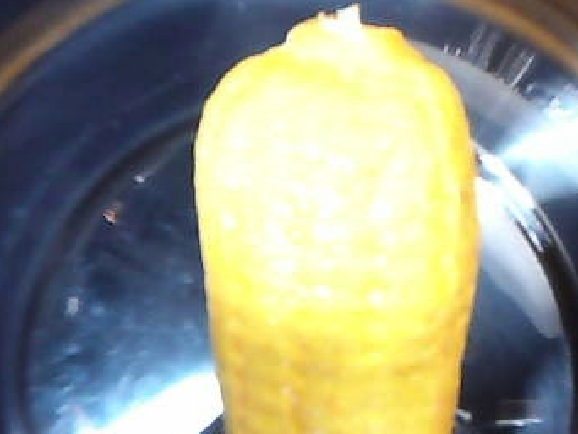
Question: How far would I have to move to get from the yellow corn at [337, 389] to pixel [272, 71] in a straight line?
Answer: 0.040 m.

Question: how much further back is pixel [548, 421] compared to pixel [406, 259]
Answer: 0.094 m.

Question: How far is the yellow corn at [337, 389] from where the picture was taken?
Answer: 0.095 m.

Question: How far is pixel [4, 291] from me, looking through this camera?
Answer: 0.177 m.

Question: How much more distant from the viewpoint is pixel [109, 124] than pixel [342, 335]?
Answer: 0.082 m.

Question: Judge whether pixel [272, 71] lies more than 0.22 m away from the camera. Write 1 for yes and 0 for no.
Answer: 0

